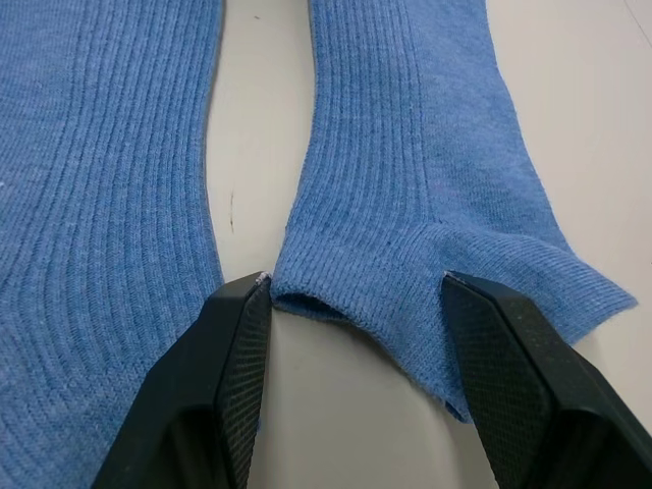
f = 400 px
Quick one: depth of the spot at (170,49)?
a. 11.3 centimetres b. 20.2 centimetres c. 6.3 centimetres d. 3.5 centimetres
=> a
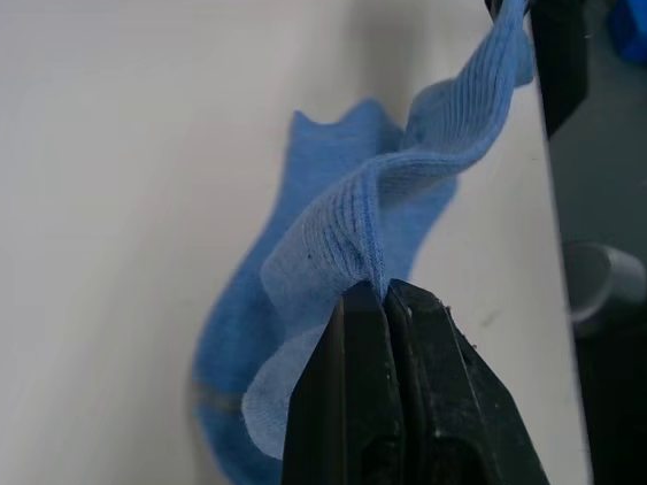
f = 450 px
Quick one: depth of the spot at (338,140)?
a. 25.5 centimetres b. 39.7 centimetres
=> a
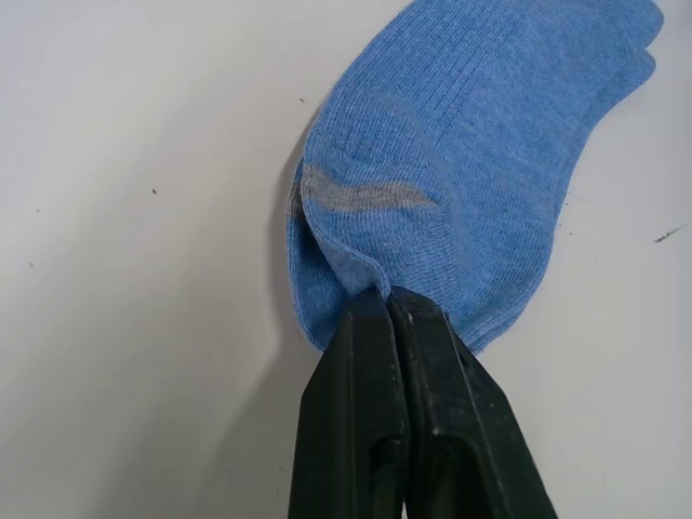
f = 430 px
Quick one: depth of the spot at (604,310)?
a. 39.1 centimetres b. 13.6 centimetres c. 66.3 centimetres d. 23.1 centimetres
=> b
